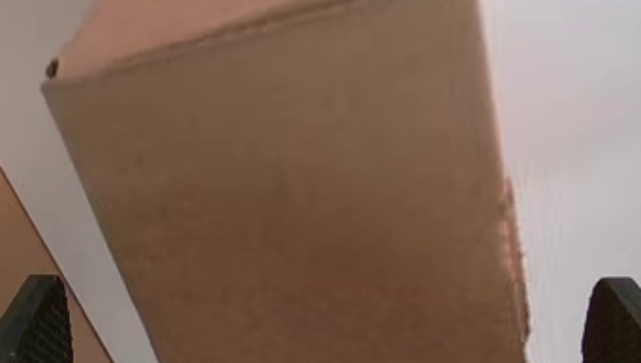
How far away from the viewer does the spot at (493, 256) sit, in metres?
Around 0.106 metres.
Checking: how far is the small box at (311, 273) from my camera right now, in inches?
Around 4.2 inches.
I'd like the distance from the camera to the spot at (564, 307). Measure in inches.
Around 15.8 inches.
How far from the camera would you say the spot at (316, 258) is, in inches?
Around 4.2 inches.
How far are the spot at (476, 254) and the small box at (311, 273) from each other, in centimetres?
Around 2.1 centimetres.
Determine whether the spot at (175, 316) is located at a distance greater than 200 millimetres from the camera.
No.
